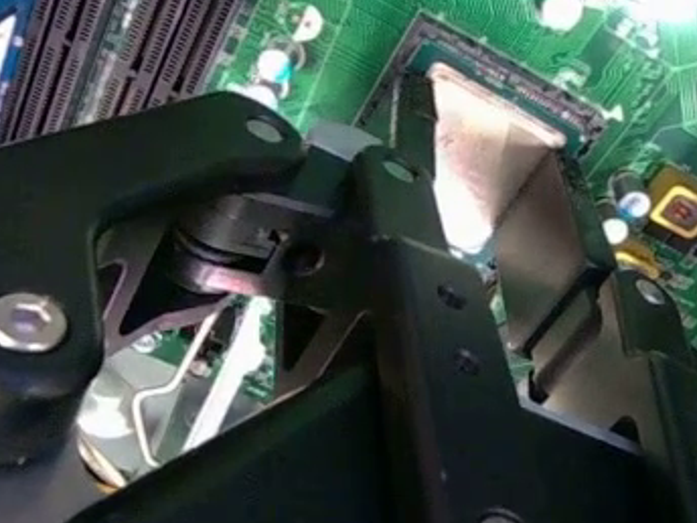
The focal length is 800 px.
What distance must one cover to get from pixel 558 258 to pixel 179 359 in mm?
105

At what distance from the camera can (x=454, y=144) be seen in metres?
0.152

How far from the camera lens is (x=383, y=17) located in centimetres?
14.5

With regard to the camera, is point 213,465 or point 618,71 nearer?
point 213,465

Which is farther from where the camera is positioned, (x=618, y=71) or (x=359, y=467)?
(x=618, y=71)

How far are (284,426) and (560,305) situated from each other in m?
0.066

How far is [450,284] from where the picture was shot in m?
0.093

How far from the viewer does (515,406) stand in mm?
80

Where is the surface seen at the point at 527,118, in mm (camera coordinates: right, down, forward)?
(34, -27, 149)

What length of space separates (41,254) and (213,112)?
3.9 cm

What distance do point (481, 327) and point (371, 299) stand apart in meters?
0.013

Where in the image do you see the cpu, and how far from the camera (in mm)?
(479, 144), 152 mm

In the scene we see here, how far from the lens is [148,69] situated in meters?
0.152

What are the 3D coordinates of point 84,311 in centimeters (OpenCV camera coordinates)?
(-2.3, 0.4, 7.3)

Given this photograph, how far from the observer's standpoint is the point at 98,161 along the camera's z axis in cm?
9.1

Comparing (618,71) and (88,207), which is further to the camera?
(618,71)

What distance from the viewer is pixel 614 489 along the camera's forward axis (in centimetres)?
8.6

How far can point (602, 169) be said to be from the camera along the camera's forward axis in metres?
0.159
